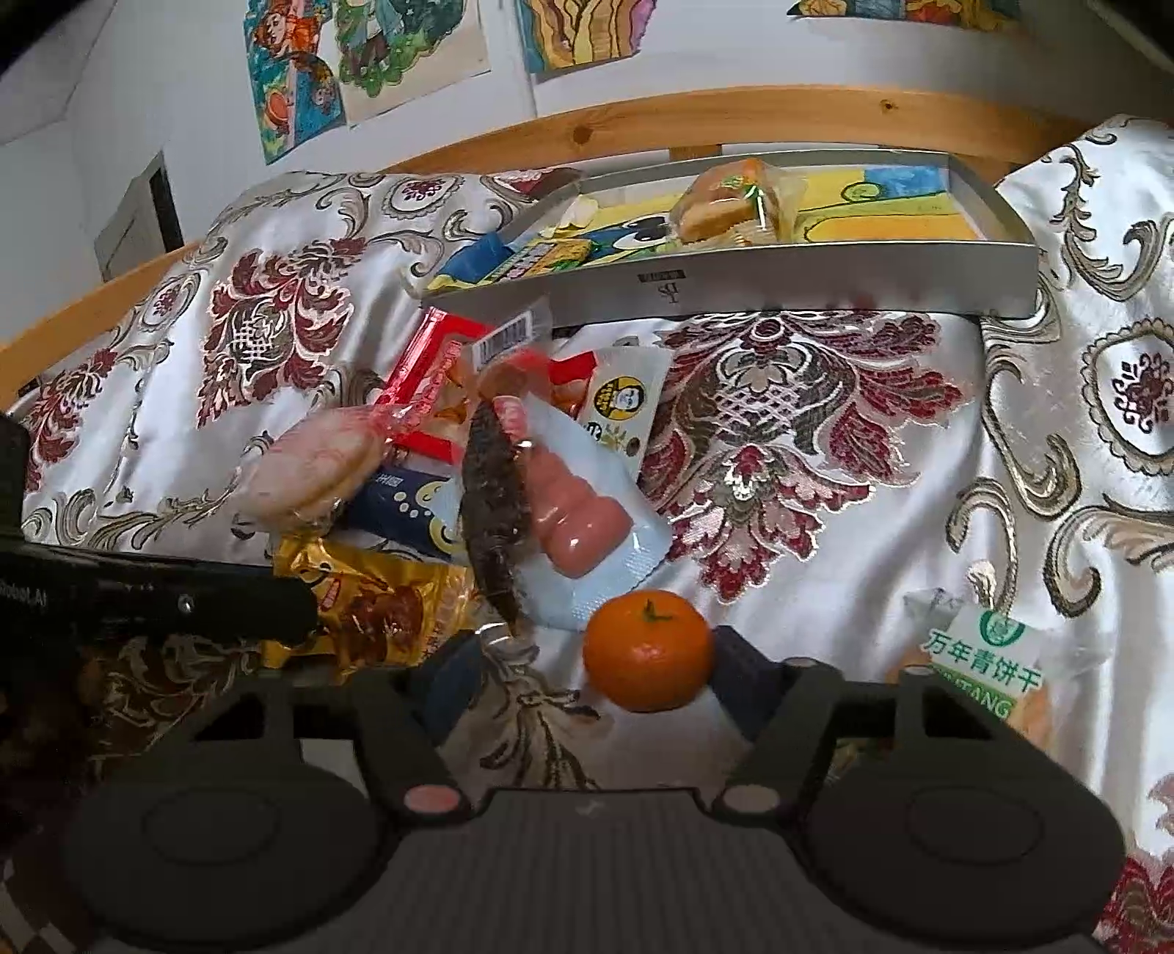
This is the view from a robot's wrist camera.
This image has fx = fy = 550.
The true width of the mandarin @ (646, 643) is 32 mm.
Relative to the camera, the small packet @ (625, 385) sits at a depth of 211 mm.
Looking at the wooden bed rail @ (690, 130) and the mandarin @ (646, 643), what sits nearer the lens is the mandarin.
